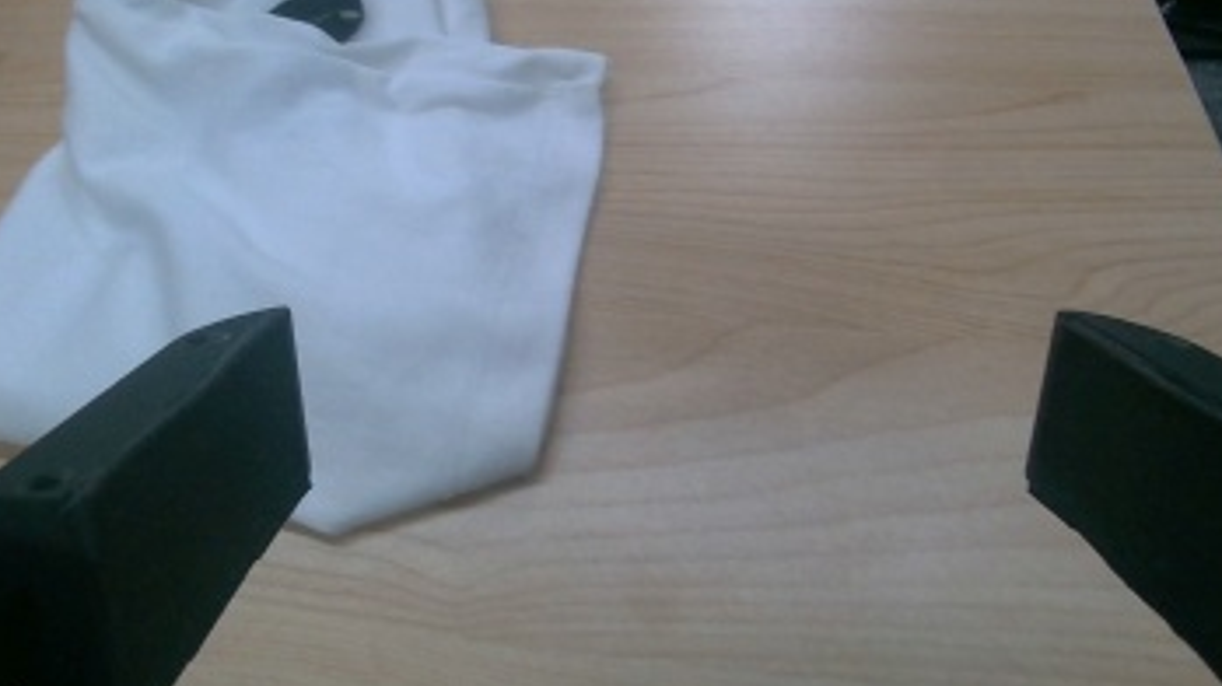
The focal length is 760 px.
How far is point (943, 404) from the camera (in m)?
0.190
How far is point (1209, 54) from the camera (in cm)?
121.6
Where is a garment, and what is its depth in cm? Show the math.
Pixel: (316, 232)
Endpoints: (58, 143), (572, 281)
Span in the image = √((572 − 58)² + (281 − 143)²) = 532 px
True span ≈ 16.0 cm
Distance from the camera = focal length × true span ÷ span in the image = 760 × 16.0 ÷ 532 = 22.9 cm
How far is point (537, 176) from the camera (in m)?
0.233
